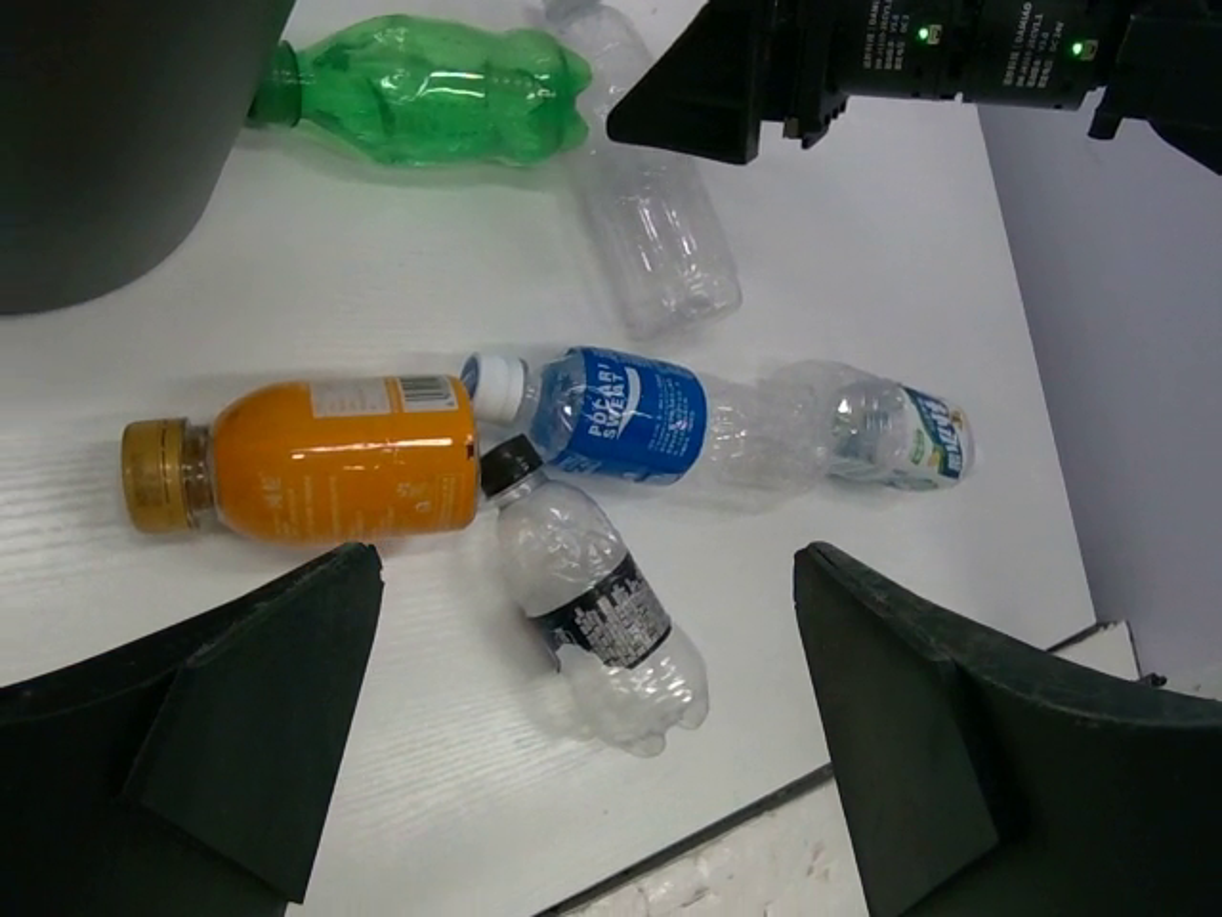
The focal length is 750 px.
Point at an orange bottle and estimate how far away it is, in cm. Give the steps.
Pixel: (350, 459)
Edges: (122, 473), (475, 454)
Apparent size = √((475 - 122)² + (473 - 454)²) = 354 px
Physical size ≈ 11.5 cm
Distance = focal length · physical size / apparent size = 750 · 11.5 / 354 = 24.4 cm
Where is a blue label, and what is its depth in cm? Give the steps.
Pixel: (642, 419)
Edges: (623, 477), (644, 360)
Apparent size = √((644 - 623)² + (477 - 360)²) = 119 px
Physical size ≈ 5.6 cm
Distance = focal length · physical size / apparent size = 750 · 5.6 / 119 = 35.3 cm
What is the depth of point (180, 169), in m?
0.227
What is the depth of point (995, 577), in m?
0.621
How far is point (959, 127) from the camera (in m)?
0.732
